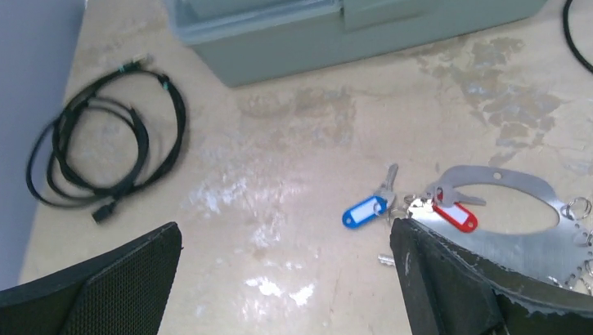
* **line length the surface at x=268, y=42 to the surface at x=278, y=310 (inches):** 10.7
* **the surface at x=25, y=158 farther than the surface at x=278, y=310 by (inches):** 4.1
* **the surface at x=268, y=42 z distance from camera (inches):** 14.5
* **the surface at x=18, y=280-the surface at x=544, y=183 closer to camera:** surface at x=544, y=183
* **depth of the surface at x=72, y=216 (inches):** 16.7
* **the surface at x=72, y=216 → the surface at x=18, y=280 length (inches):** 3.5
